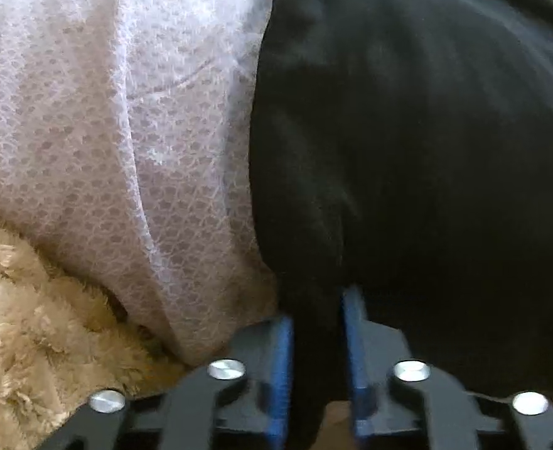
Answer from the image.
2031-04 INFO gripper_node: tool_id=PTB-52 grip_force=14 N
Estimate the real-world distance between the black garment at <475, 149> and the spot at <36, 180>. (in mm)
Around 156mm
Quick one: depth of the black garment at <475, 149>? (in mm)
Around 131mm
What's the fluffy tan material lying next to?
The pale, textured fabric
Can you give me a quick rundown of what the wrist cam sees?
It's a close-up of soft fabrics: a pale, textured one at upper left, a smooth black one filling the right, and a fluffy tan one at lower left. The dark gripper jaws with round silver fasteners show along the bottom edge, out of focus.
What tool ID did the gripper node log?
PTB-52
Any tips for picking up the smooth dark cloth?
Pinch a fold gently and lift slowly so it doesn't snag
